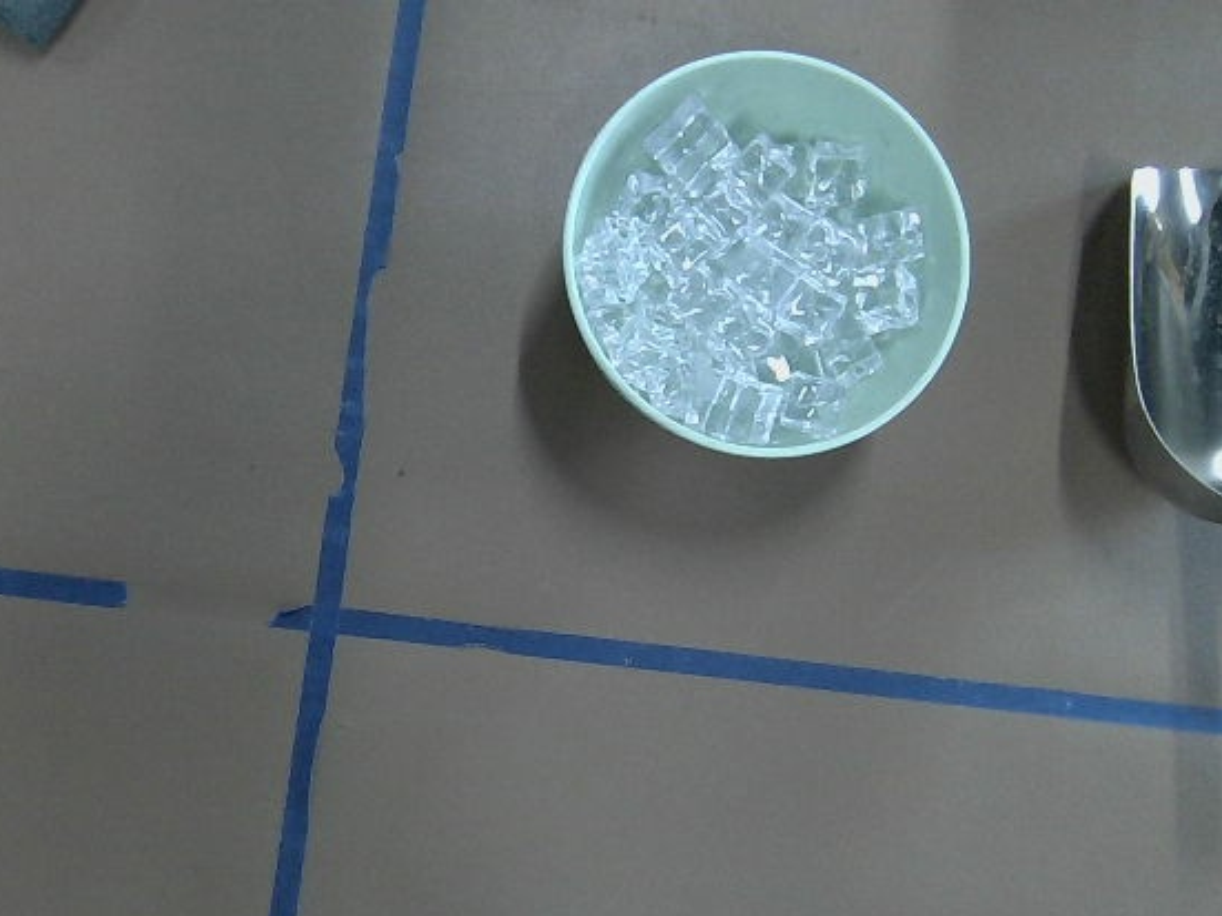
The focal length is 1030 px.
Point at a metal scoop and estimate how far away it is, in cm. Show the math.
Location: (1183, 333)
Endpoints: (1174, 169), (1174, 502)
Span in the image = 502 - 169 = 333 px
Real span: about 13.0 cm
Depth = focal length * real span / span in the image = 1030 * 13.0 / 333 = 40.2 cm
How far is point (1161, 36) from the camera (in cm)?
41.0
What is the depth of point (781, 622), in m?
0.386
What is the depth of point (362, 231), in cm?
38.5
